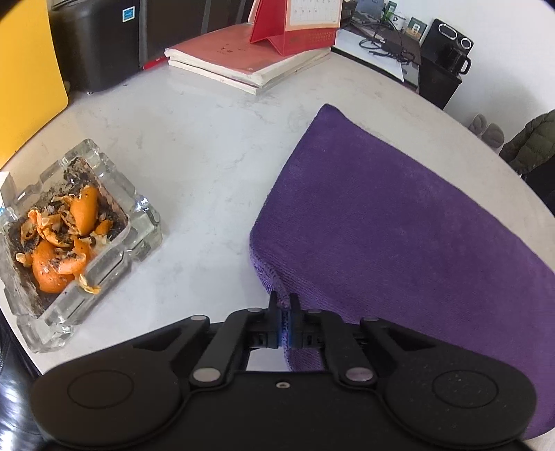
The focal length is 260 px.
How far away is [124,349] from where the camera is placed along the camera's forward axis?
0.061 meters

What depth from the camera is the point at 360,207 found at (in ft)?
0.774

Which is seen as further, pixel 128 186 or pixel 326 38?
pixel 326 38

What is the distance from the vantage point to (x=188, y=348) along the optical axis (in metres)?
0.072

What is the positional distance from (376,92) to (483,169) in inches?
9.59

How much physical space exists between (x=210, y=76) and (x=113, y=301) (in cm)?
31.9

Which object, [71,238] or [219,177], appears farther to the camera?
[219,177]

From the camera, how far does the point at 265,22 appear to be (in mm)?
310

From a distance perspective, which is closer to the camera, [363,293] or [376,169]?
[363,293]

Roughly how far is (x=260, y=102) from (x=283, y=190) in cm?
15.2

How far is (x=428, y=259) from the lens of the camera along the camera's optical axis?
224mm

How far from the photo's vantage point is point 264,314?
0.107 meters

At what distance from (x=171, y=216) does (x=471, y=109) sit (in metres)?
2.066

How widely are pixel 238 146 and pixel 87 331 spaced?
218mm

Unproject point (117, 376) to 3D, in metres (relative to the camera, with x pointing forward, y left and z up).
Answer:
(0.049, 0.043, -0.036)

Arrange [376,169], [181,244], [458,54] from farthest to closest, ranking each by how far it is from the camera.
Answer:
[458,54]
[376,169]
[181,244]

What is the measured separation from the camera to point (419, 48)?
36.04 inches

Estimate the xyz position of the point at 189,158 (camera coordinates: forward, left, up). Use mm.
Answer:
(231, 91, 77)

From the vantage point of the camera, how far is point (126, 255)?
147 millimetres

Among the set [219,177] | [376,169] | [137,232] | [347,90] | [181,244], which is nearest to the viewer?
[137,232]

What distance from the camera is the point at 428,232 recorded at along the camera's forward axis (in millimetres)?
241

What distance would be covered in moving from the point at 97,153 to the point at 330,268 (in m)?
0.222

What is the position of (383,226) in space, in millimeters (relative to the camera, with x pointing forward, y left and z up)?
(231, -94, 10)
